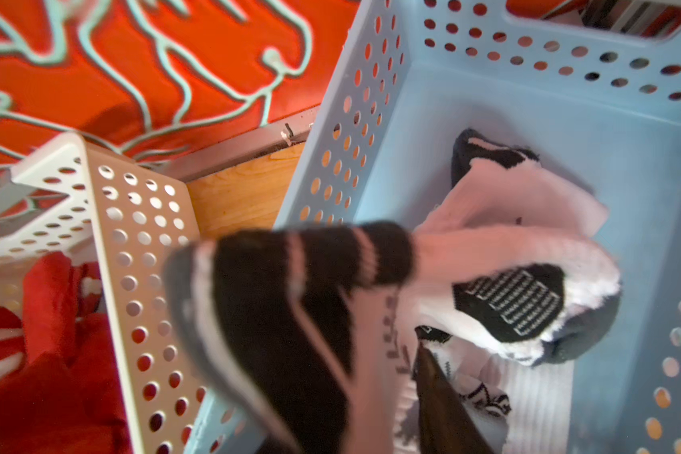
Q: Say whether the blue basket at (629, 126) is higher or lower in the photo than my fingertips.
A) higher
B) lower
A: A)
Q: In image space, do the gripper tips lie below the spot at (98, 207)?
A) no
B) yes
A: B)
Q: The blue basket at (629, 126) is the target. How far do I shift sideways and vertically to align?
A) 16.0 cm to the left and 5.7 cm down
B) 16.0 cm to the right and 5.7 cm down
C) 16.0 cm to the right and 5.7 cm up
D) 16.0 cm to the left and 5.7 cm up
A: C)
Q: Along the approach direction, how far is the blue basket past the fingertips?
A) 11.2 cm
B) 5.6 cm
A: A)
